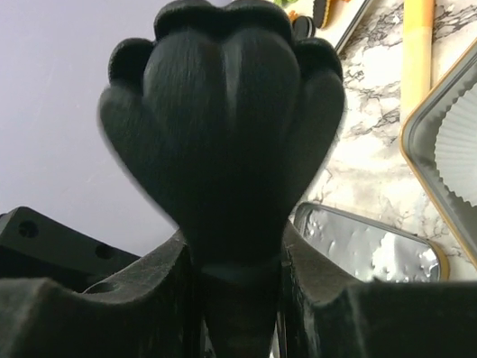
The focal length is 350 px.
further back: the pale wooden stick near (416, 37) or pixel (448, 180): the pale wooden stick near (416, 37)
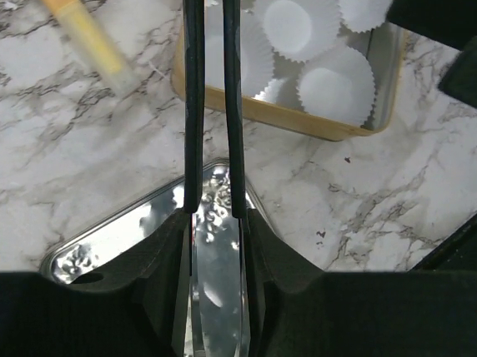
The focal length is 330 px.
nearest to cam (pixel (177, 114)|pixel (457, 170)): pixel (177, 114)
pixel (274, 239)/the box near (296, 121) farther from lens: the box near (296, 121)
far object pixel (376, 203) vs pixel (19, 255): pixel (376, 203)
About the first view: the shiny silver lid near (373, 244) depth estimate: 0.300 meters
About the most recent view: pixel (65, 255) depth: 0.259 meters
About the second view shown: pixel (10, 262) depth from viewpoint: 0.250 meters
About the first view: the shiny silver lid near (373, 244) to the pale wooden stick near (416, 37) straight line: 0.173 meters
